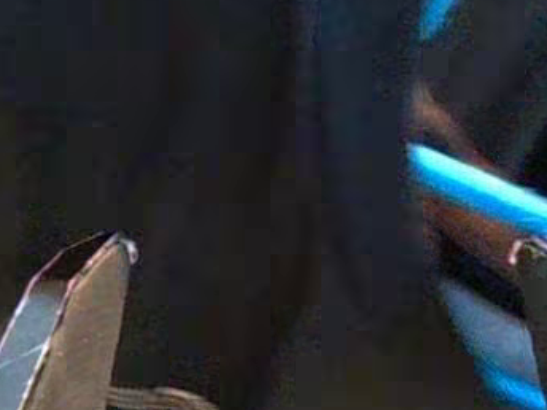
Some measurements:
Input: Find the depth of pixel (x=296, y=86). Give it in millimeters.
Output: 100 mm
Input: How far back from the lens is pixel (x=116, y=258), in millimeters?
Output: 99 mm
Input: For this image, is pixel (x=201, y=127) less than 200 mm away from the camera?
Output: yes
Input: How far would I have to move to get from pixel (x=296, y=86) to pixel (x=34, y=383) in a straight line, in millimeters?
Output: 56 mm
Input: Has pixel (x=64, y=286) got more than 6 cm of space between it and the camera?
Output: yes
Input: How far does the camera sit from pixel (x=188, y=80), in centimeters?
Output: 10.6 cm
